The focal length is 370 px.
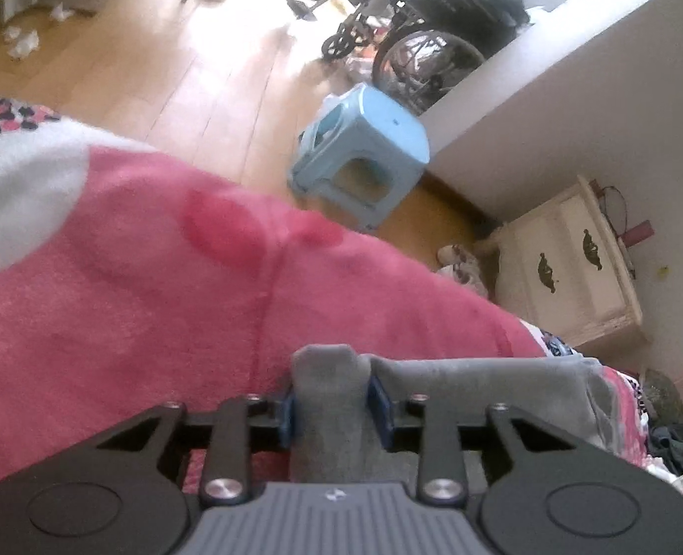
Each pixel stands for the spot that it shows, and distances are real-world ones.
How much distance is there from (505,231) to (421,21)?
2.989ft

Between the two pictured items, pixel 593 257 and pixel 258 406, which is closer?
pixel 258 406

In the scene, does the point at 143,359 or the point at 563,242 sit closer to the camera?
the point at 143,359

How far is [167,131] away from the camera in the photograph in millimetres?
789

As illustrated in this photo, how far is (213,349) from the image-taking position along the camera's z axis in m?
0.14

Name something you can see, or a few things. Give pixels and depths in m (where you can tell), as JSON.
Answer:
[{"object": "grey fleece garment", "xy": [479, 377]}, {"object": "cream bedside cabinet", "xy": [568, 263], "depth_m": 1.068}, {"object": "light blue plastic stool", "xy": [360, 153], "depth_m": 0.882}, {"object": "pink blanket", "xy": [107, 328], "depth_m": 0.120}, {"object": "wooden floor", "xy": [172, 70], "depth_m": 0.881}, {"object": "wheelchair", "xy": [409, 39], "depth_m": 1.286}]

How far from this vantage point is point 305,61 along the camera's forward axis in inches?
52.74

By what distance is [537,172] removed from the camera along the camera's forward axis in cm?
121.2

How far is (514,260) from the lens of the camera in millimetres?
1256

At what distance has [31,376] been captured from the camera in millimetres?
94

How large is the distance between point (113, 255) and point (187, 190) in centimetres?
5.2

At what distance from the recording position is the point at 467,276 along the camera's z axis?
1.16 meters

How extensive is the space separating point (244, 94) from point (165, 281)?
3.525 ft

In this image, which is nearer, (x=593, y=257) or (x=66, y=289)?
(x=66, y=289)

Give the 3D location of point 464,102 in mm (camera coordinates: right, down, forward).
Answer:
(445, -641, 1203)

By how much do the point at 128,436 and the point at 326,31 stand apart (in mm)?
1847

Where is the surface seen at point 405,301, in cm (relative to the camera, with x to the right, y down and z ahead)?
(4.1, 1.5, 23.8)

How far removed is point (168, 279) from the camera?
14.4cm
